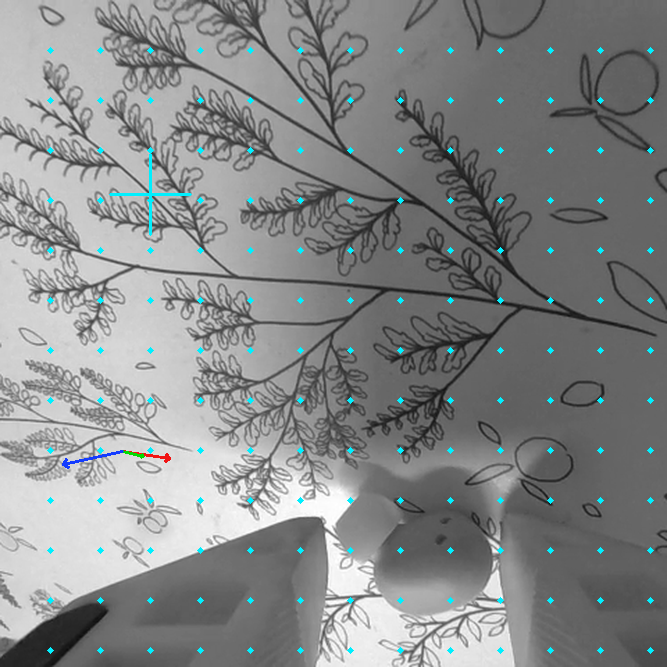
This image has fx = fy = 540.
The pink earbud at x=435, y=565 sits 9 cm from the camera.
